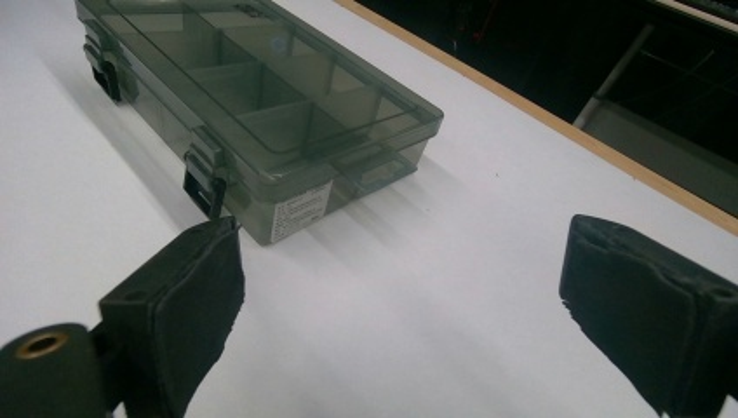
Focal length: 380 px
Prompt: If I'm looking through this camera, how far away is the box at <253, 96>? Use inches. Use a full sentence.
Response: Relative to the camera, the box at <253, 96> sits at a depth of 9.5 in.

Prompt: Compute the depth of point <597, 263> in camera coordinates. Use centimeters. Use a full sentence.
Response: Seen from the camera, point <597, 263> lies at a depth of 8.0 cm.

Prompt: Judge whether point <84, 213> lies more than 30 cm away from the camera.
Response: no

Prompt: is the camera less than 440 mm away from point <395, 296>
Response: yes

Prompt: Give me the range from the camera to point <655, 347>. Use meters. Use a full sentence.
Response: The estimated depth of point <655, 347> from the camera is 0.067 m.

